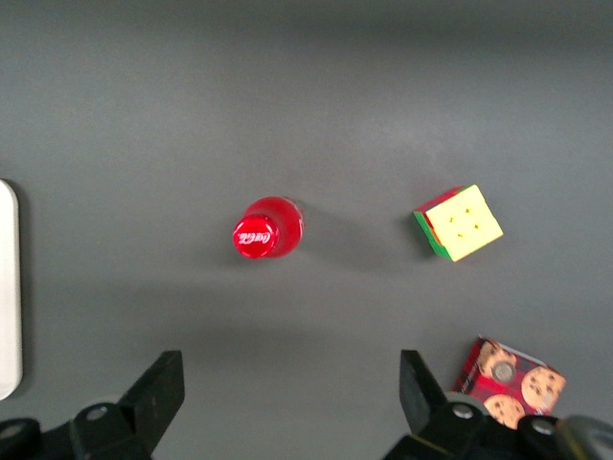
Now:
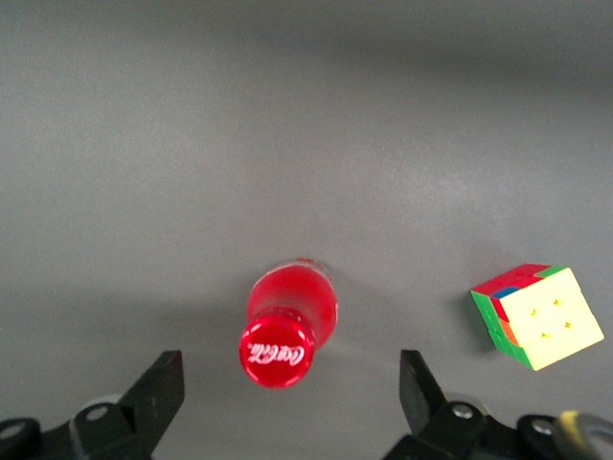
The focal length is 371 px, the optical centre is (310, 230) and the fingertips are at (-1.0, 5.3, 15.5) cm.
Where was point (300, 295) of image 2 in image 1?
[271, 210]
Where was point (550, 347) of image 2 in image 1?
[464, 243]
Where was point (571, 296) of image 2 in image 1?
[478, 205]
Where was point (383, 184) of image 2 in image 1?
[340, 135]
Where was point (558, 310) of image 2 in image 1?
[469, 217]
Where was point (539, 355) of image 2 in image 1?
[457, 250]
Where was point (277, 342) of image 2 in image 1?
[254, 231]
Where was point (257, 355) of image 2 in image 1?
[243, 239]
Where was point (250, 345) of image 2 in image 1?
[239, 234]
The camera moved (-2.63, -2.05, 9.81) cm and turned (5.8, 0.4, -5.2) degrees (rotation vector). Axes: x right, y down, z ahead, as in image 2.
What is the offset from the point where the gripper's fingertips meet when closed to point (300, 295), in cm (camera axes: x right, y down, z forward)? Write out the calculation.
In image 1: (271, 210)
Lens distortion: small
Corrected for the turn = (271, 210) rotated by (-5.8, -0.4, 5.2) degrees = (269, 244)
Shift in y = 244 - 295 = -51 px
Pixels from centre = 244 - 230 = 14 px
Depth = (focal length × move down - pixels from centre × move ahead) / shift = (371 × (-2.05) - 14 × 9.81) / (-51) = (-760.55 - 137.34) / (-51) = -897.89 / (-51) = 17.6 cm
Right of the camera = (x - centre x) × depth / focal length = (300 - 310) × 17.6 / 371 = -0.5 cm
Down from the camera = (y - centre y) × depth / focal length = (295 - 230) × 17.6 / 371 = 3.1 cm
From the fingertips = (right, down, depth) - fingertips = (-0.5, 3.1, 17.6) - (-1.0, 5.3, 15.5) = (0.5, -2.2, 2.1) cm
If I closed now, would that point be between the fingertips? no
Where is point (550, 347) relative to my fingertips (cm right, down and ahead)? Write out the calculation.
In image 1: (464, 243)
Lens distortion: small
Corrected for the turn = (464, 243) rotated by (-5.8, -0.4, 5.2) degrees = (459, 295)
Shift in x = 459 - 550 = -91 px
Pixels from centre = 459 - 310 = 149 px
Depth = (focal length × move right - pixels from centre × move ahead) / shift = (371 × (-2.63) - 149 × 9.81) / (-91) = (-975.73 - 1461.69) / (-91) = -2437.42 / (-91) = 26.8 cm
Right of the camera ≈ 17.5 cm
Down from the camera ≈ 8.6 cm
From the fingertips = (right, down, depth) - fingertips = (17.5, 8.6, 26.8) - (-1.0, 5.3, 15.5) = (18.5, 3.3, 11.3) cm
If I closed now, would that point be between the fingertips? no
